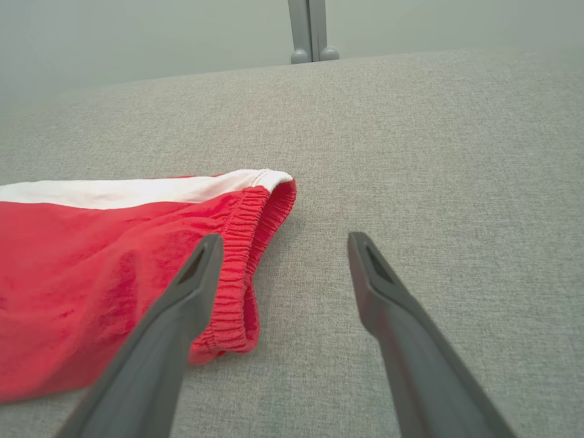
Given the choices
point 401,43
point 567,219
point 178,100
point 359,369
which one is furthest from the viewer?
point 401,43

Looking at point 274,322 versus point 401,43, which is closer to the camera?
point 274,322

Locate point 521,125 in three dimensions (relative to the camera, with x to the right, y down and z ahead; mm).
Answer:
(183, -75, 258)

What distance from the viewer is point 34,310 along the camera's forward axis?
0.578ft

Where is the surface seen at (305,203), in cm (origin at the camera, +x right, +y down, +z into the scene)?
(1.0, -1.1, 22.9)

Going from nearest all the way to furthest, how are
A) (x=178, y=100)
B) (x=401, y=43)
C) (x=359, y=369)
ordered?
(x=359, y=369)
(x=178, y=100)
(x=401, y=43)

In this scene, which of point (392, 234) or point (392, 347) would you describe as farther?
point (392, 234)

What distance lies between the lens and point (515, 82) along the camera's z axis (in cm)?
30.0

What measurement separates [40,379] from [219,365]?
3.84 inches

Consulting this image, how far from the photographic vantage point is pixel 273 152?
0.880 feet

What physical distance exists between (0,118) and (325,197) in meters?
0.49

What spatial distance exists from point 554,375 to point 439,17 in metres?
0.67

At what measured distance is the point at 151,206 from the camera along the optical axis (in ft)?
0.69

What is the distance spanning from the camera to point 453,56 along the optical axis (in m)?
0.35

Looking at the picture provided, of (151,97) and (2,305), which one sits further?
(151,97)

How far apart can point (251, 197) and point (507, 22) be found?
704 mm

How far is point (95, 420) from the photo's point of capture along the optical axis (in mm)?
52

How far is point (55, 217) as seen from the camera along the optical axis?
0.744 feet

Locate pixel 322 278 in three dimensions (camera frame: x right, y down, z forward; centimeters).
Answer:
(1.8, 3.7, 19.4)

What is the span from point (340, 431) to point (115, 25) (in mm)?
877

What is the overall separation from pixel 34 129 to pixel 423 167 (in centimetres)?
44.2

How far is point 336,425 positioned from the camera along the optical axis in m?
0.15

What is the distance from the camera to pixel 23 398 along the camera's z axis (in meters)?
0.17
